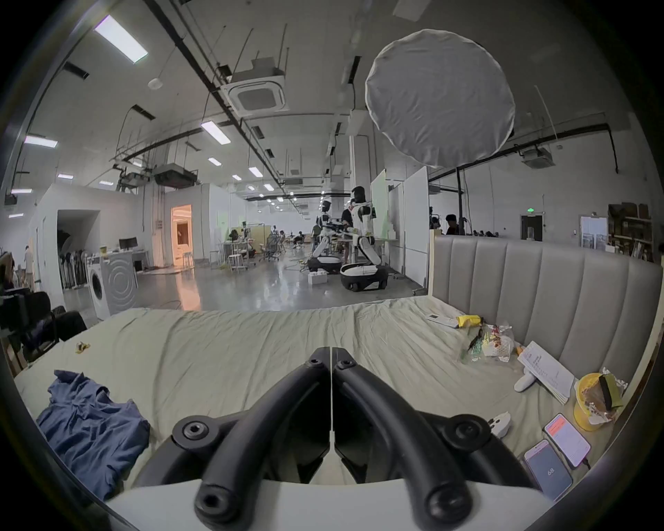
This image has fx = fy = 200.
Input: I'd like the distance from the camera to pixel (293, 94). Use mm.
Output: 3896 mm
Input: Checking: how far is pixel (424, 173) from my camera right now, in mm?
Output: 2343 mm
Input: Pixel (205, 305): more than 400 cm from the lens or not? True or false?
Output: False
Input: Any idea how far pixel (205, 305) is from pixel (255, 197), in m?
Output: 5.483 m
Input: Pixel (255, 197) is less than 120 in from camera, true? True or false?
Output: False
